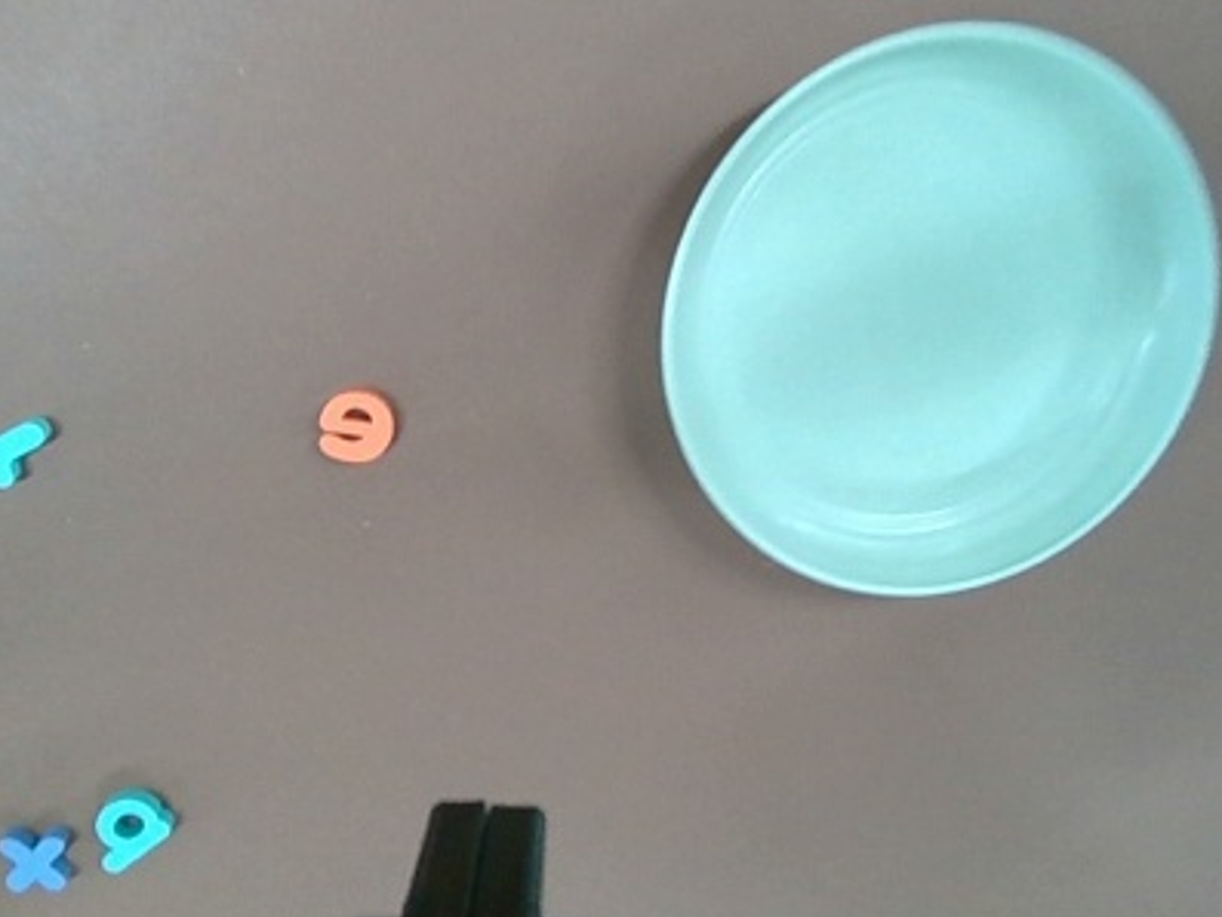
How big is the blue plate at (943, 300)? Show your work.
True size ≈ 20.0 cm
Edge pixels: (729, 520), (1153, 95)
Apparent size = √((1153 - 729)² + (520 - 95)²) = 600 px
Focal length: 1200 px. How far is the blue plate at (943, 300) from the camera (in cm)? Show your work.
Depth = focal length · true size / apparent size = 1200 · 20.0 / 600 = 40.0 cm
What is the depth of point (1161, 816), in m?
0.511
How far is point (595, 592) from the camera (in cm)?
45.3
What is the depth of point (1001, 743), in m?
0.491
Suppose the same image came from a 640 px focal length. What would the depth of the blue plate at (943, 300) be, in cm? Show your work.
Depth = focal length · true size / apparent size = 640 · 20.0 / 600 = 21.3 cm
